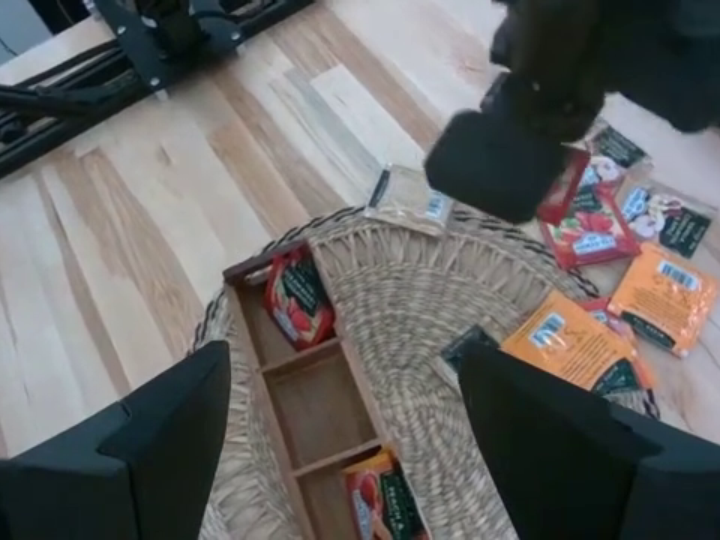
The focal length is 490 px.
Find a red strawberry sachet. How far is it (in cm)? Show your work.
Pixel: (591, 239)
Edge pixels: (552, 250), (621, 214)
Size in the image = √((621 − 552)² + (250 − 214)²) = 78 px
Actual size ≈ 6.9 cm
Depth = focal length × actual size / size in the image = 490 × 6.9 / 78 = 43.3 cm
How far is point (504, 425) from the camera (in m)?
0.087
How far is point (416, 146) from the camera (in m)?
0.486
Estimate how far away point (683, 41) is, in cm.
19.2
